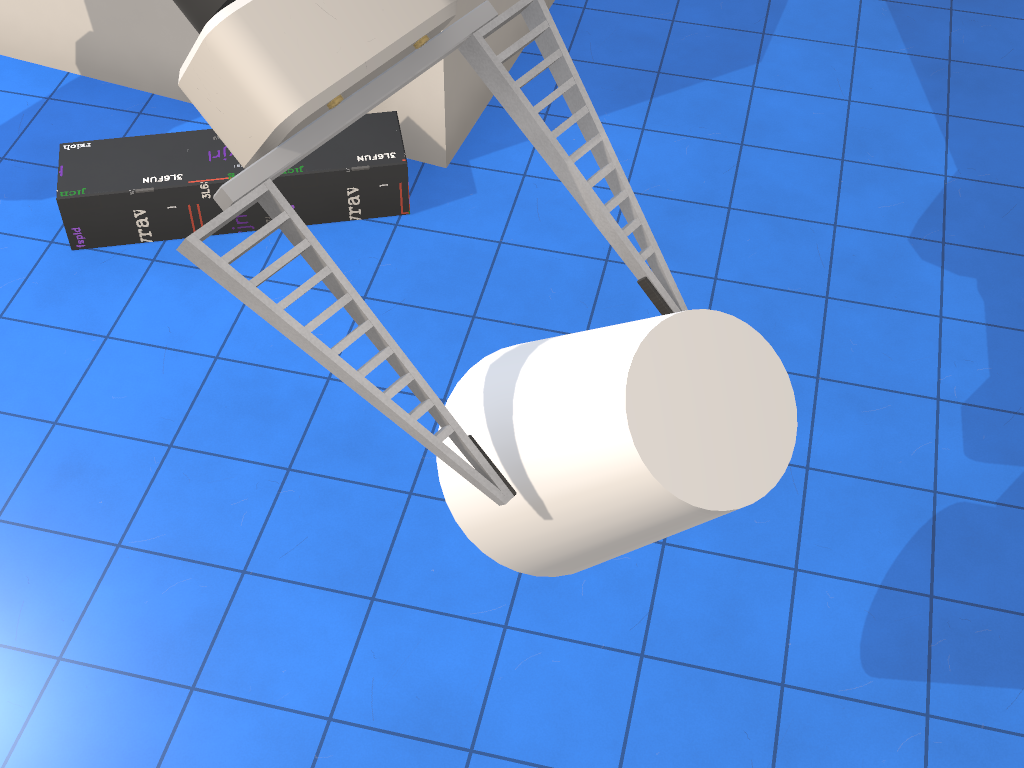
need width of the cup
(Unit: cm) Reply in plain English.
Somewhere near 6.4 cm.
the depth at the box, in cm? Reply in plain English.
73.5 cm from the camera.
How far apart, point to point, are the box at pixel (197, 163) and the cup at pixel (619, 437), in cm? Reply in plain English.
Close to 44.1 cm.
